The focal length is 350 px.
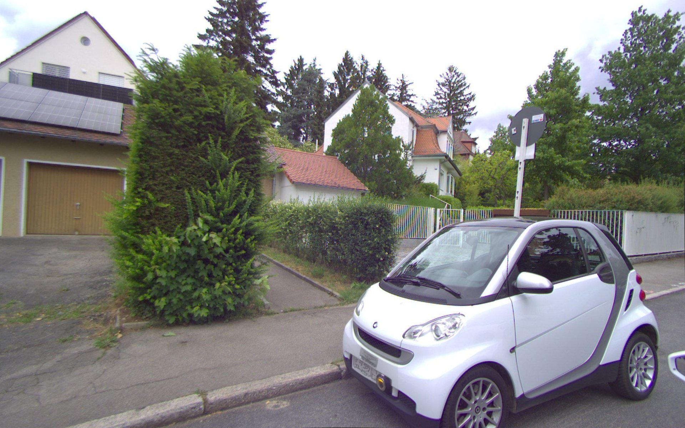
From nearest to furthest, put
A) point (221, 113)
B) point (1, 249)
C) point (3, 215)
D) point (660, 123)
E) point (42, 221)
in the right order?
1. point (221, 113)
2. point (1, 249)
3. point (3, 215)
4. point (42, 221)
5. point (660, 123)

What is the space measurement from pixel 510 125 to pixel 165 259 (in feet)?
17.6

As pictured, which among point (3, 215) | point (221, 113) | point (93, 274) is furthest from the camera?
point (3, 215)

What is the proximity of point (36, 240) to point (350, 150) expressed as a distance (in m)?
11.7

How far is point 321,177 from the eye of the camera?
13982 millimetres

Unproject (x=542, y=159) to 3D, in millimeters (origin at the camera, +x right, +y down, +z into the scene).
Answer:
(9366, -2601, 16666)

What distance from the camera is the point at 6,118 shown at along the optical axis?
10.1 meters

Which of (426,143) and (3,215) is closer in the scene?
(3,215)

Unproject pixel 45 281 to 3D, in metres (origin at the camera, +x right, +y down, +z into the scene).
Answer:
(-5.06, 1.06, 5.94)

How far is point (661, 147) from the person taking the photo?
20.2 meters

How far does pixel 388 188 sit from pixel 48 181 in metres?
13.3

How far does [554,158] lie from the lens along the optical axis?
1571 centimetres

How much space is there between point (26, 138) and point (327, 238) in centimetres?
968

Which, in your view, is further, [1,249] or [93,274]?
[1,249]

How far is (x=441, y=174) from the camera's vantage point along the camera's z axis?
97.8 ft

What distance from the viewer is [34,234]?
10255mm

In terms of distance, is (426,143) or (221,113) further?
(426,143)

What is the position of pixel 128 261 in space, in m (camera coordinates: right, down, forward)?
(-2.61, 0.53, 4.23)

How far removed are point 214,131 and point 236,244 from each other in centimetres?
151

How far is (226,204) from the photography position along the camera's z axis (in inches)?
182

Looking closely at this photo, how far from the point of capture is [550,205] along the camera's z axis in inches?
533

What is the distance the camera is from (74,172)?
36.9 feet

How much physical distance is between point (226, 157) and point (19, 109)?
10.4m
